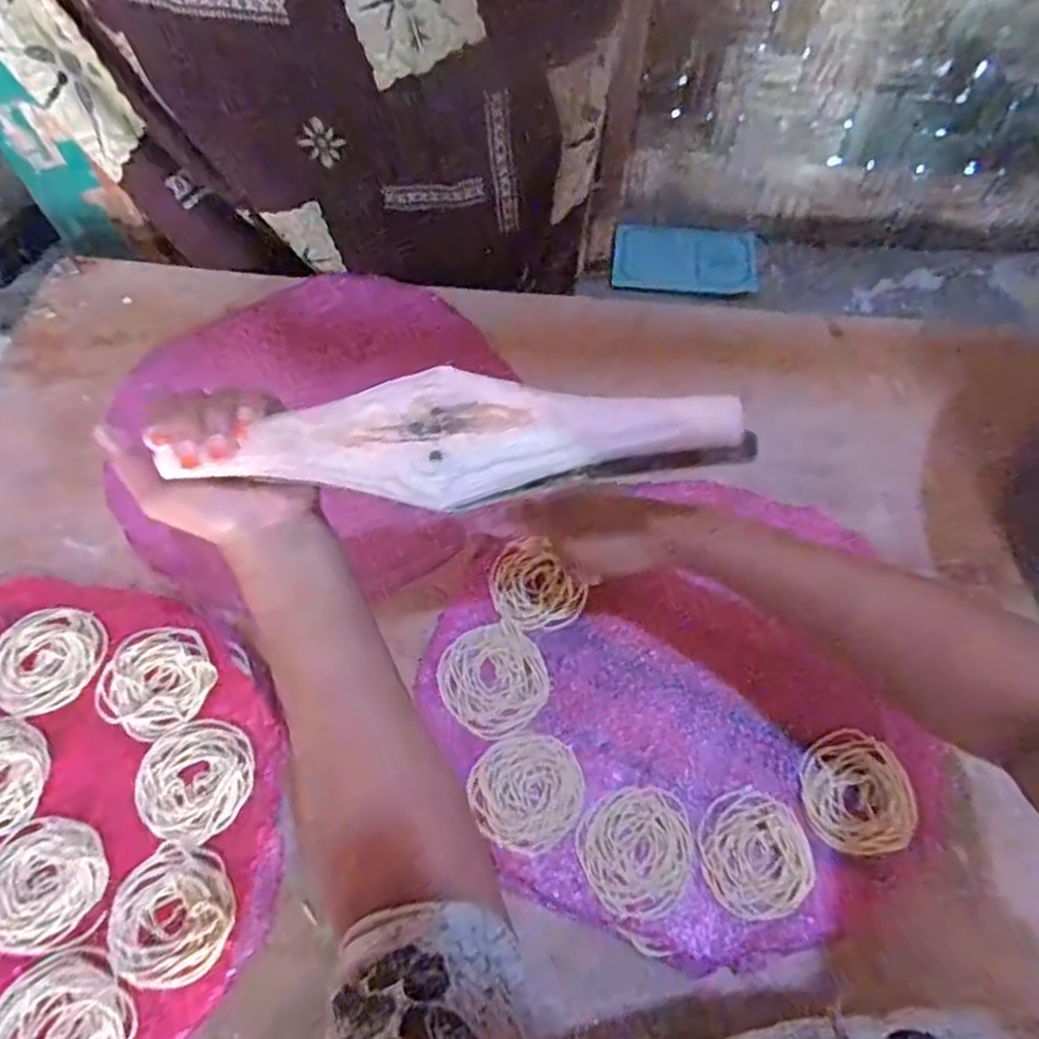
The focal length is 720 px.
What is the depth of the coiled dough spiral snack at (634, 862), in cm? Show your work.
Edge pixels: (636, 787), (636, 920)
Actual size ≈ 8.8 cm
Apparent size = 920 - 787 = 133 px
Depth = focal length * actual size / apparent size = 720 * 8.8 / 133 = 47.6 cm
